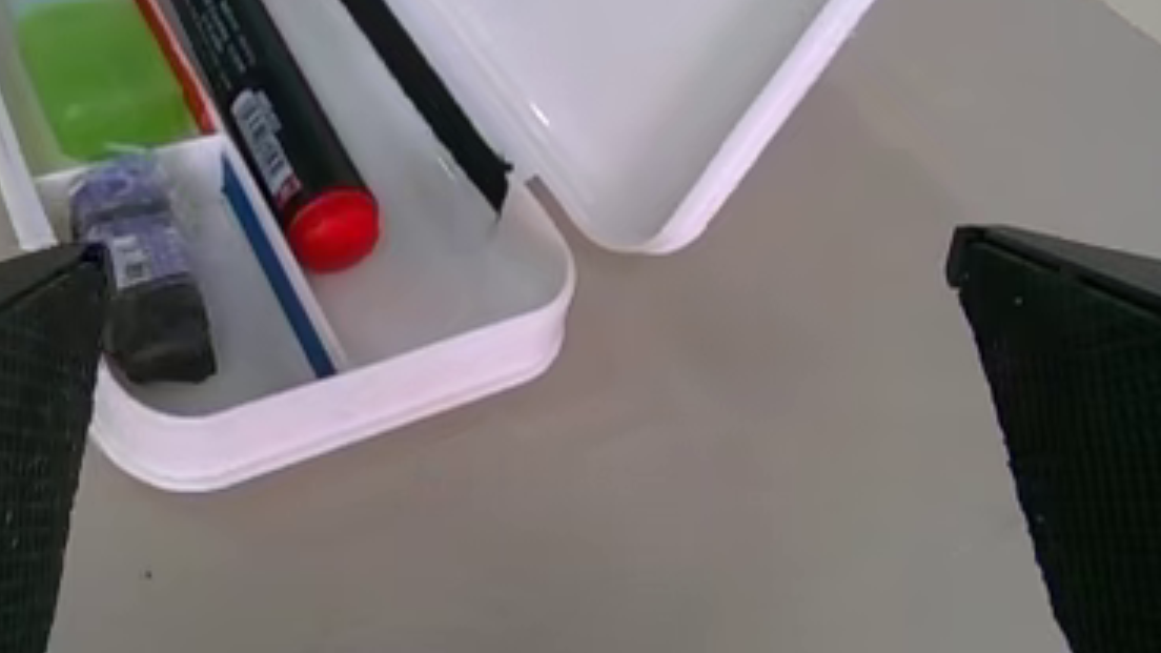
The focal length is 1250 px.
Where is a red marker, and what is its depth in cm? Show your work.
Position in the image: (282, 134)
Edge pixels: (211, 89), (289, 48)
Size in the image = √((289 − 211)² + (89 − 48)²) = 88 px
True size ≈ 1.7 cm
Depth = focal length × true size / size in the image = 1250 × 1.7 / 88 = 24.1 cm
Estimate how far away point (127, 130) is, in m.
0.232
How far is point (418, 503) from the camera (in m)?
0.195
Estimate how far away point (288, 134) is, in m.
0.227
